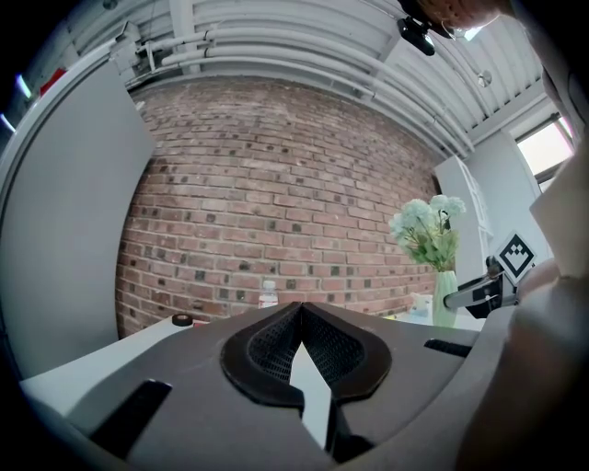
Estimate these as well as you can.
Question: Can you tell me which is farther away, the point at (360, 135) or the point at (306, 155)?
Answer: point at (360, 135)

Question: In three-dimensional space, how far apart are the point at (190, 225) and the point at (247, 142), in millimeters?
Answer: 495

Question: Range to the point at (365, 296), in millimeters?
Answer: 588

Question: How much is the distance from the point at (360, 135) to the point at (292, 155), in millimeters?
Answer: 591

